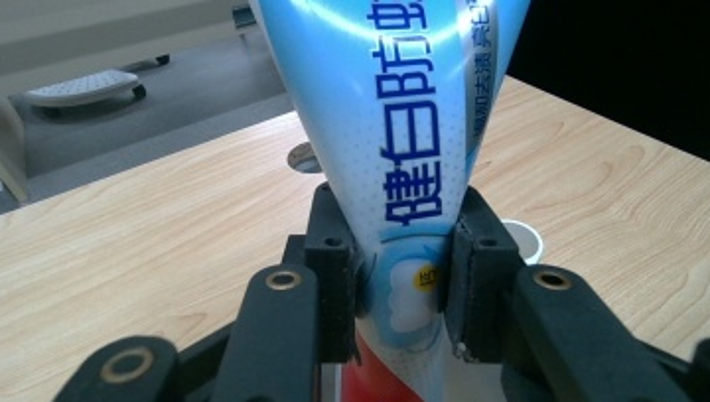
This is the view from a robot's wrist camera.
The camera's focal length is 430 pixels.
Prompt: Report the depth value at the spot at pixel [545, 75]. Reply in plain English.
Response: From the viewpoint of this photo, the spot at pixel [545, 75] is 136.3cm away.

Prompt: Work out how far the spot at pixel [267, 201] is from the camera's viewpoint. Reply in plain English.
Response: The scene depth at the spot at pixel [267, 201] is 33.6cm.

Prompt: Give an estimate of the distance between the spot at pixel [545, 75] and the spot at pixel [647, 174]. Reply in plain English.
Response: The direct distance between the spot at pixel [545, 75] and the spot at pixel [647, 174] works out to 115.8cm.

